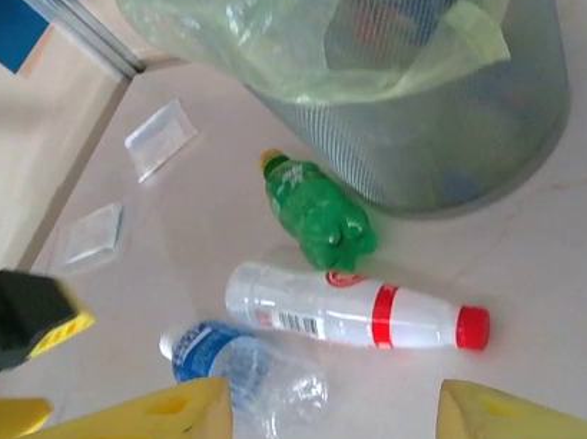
Sweeping your eyes across from the left edge, would the red cap @ <474, 321> be seen after or before the midpoint? -> After.
Tapping the red cap @ <474, 321> on its left side as the camera sees it: will that move the red cap @ <474, 321> away from the green bottle @ <331, 228>? -> Yes.
If this picture were rotated 90 degrees counterclockwise, which of the green bottle @ <331, 228> or the red cap @ <474, 321> would be further left? -> The green bottle.
